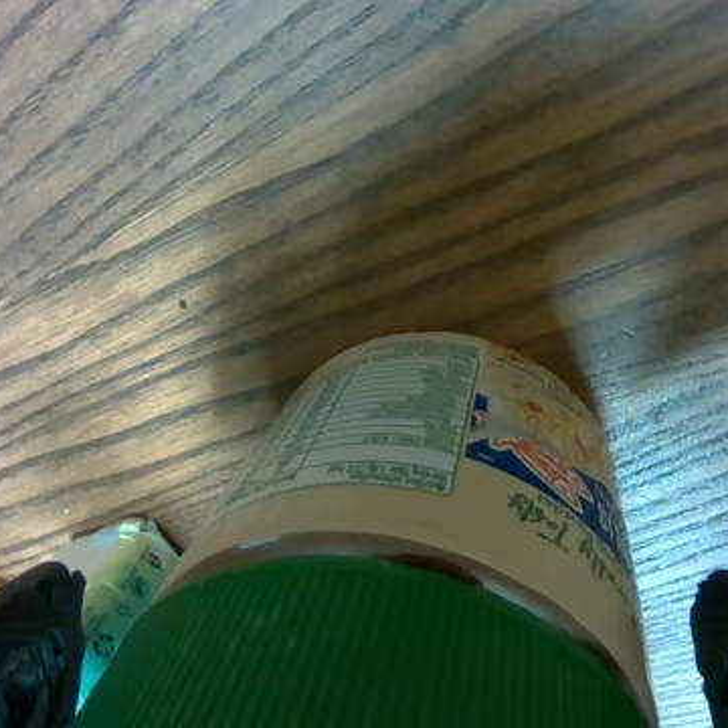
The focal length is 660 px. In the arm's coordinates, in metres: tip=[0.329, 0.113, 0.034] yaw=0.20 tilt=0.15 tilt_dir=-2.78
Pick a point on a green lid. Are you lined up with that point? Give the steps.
Green lid: pixel (314, 640)
Where the gripper would land: (437, 444)
Offset right in the image ~ -0.005 m
Offset up in the image ~ 0.022 m, ignoring height (the point only appears below the landing spot because of the viewpoint)
Image right, in the arm's axes = (cos(yaw), sin(yaw)) = (cos(0.20), sin(0.20)) = (0.980, 0.199)
Image up, in the arm's axes = (-sin(yaw), cos(yaw)) = (-0.199, 0.980)
Move = offset right * image right + offset up * image up = -0.005 * (0.980, 0.199) + 0.022 * (-0.199, 0.980) = (-0.009, 0.021) m
Goal = tip + move = (0.329, 0.113) + (-0.009, 0.021) = (0.320, 0.134) m
Distance to move = sqrt((-0.009)**2 + 0.021**2) = 0.023 m
Lined up (within 0.02 m)? 0.023 >= 0.02, so no
